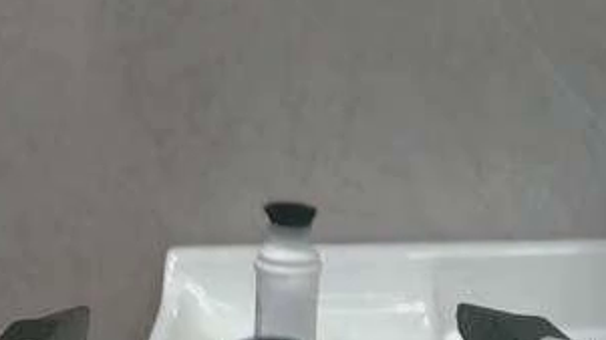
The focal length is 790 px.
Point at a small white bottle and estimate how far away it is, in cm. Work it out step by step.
Position in the image: (286, 268)
Edges: (255, 281), (318, 284)
Size in the image = sqrt((318 - 255)^2 + (284 - 281)^2) = 63 px
Actual size: about 3.6 cm
Distance = focal length * actual size / size in the image = 790 * 3.6 / 63 = 45.1 cm
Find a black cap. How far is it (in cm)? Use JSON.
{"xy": [286, 214], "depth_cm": 46.7}
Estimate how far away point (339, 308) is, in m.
0.603
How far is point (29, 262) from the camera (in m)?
0.661
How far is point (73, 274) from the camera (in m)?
0.661
